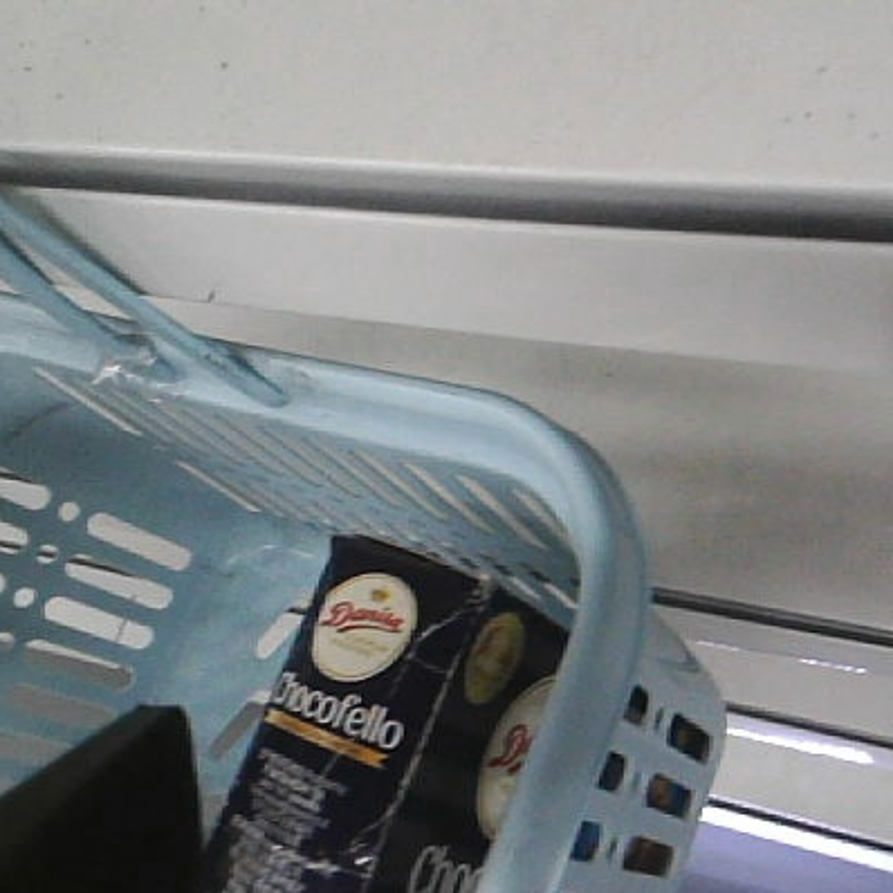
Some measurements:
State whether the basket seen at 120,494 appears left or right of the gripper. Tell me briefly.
Pretty sure it's left.
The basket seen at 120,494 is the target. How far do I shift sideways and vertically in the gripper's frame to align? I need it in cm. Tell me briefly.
Move the gripper 17.2 centimeters left and 6.9 centimeters down.
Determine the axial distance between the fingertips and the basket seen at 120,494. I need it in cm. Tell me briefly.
About 27.4 centimeters along the axis.
